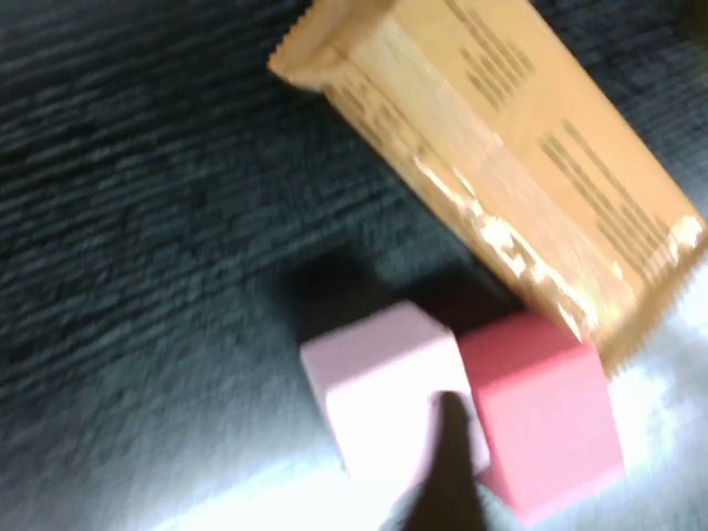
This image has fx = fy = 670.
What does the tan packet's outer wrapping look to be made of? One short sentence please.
It looks like thin, shiny plastic film.
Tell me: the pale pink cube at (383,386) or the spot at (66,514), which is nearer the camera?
the pale pink cube at (383,386)
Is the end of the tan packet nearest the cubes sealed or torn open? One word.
Sealed
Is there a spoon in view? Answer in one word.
No
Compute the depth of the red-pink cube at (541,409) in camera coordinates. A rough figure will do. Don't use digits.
eighteen centimetres
